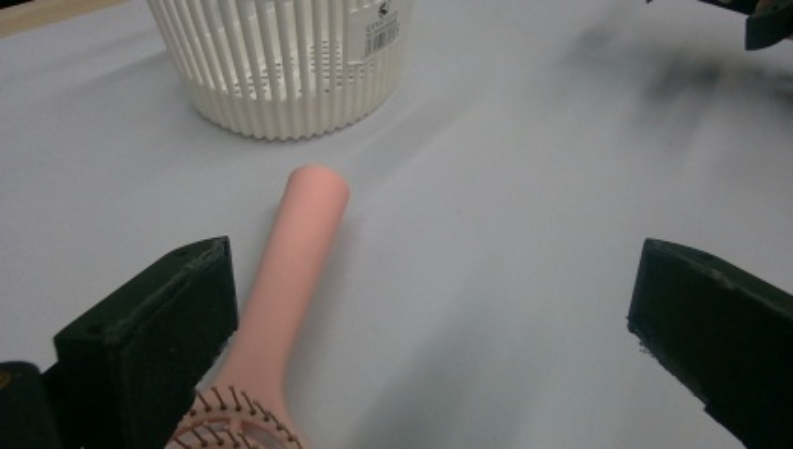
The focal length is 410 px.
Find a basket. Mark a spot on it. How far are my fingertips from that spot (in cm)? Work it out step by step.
Where the fingertips would meet: pixel (431, 251), depth ≈ 11.4 cm
Basket: pixel (281, 64), depth ≈ 20.5 cm
Ahead = object depth − fingertip depth = 20.5 − 11.4 = 9.1 cm
Right of the fingertips ≈ -6.8 cm
Down from the fingertips ≈ -8.9 cm
Straight-line distance = √(ahead² + right² + down²) = √(9.1² + (-6.8)² + (-8.9)²) = 14.4 cm
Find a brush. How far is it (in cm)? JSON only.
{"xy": [288, 272], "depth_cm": 16.2}
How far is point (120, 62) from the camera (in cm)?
28.0
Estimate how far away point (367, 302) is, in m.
0.185
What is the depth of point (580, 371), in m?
0.175
